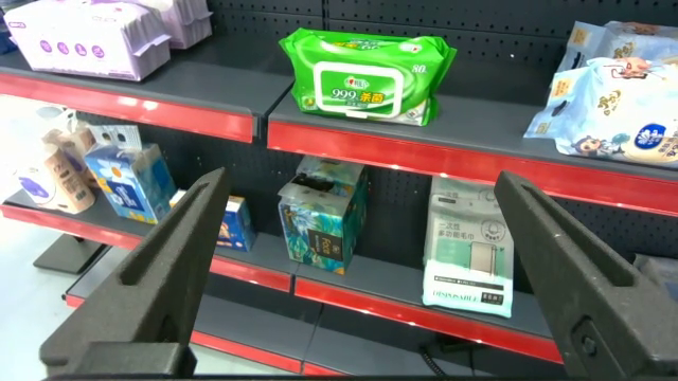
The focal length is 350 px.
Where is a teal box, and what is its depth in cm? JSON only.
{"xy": [130, 173], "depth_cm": 72.4}
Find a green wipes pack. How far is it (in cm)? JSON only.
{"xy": [368, 75], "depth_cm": 43.0}
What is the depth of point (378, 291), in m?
0.72
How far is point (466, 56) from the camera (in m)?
0.63
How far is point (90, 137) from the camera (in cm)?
84.4
